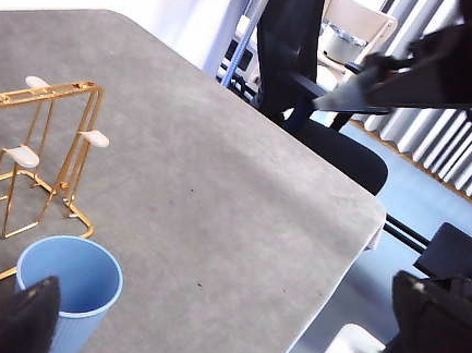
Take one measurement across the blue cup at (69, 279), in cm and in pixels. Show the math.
Real span ≈ 9.2 cm
Opposite edges: (58, 236), (85, 341)
Apparent span = √((85 - 58)² + (341 - 236)²) = 108 px
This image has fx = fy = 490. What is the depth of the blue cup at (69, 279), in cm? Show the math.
Depth = focal length × real span / apparent span = 490 × 9.2 / 108 = 41.7 cm
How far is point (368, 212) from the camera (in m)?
0.93
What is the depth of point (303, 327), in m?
0.62
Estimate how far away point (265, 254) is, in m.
0.70
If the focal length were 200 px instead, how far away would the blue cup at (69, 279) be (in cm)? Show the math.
Depth = focal length × real span / apparent span = 200 × 9.2 / 108 = 17.0 cm
